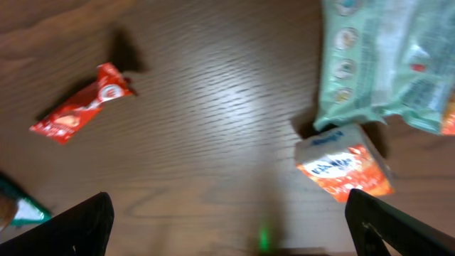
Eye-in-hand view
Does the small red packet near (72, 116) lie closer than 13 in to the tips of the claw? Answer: Yes
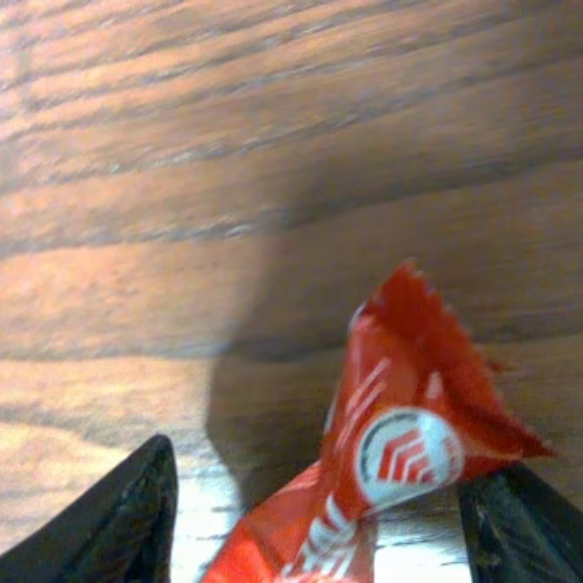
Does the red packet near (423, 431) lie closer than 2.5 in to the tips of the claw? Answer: Yes
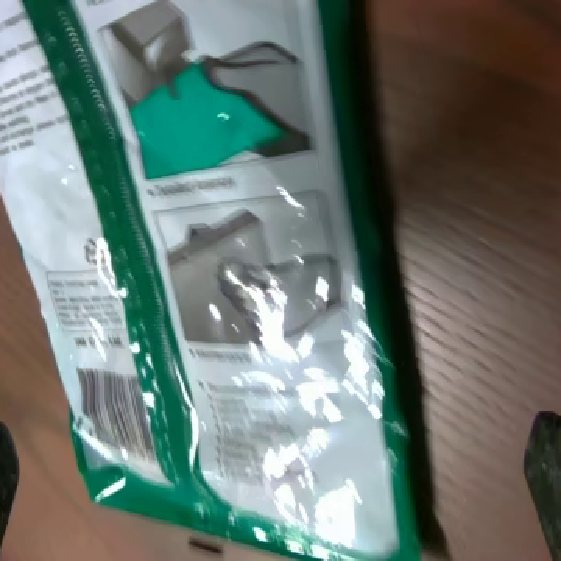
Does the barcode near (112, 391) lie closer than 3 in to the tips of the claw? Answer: No
